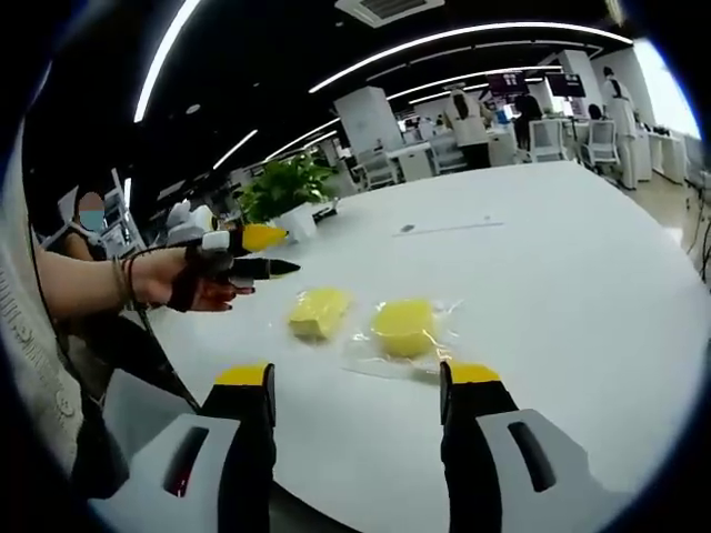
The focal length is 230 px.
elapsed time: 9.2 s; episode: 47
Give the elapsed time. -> 9.2 s
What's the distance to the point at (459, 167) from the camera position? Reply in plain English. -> That's 280.5 cm.
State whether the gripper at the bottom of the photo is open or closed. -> It is open.
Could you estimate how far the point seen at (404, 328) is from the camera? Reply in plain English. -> It's 26.6 cm away.
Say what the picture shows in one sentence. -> A wide-angle view from a gripper shows two yellow blocks on a white table in an office, with a person's hand wearing a device on the left.
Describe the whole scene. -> A gripper with yellow-tipped jaws points at a white table holding two yellow blocks, at least one of them in clear plastic wrapping. On the left, a person's arm reaches in with a device with yellow and black tips strapped to the hand, near a green potted plant. Behind the table is a busy office with desks, chairs, people and long ceiling lights.
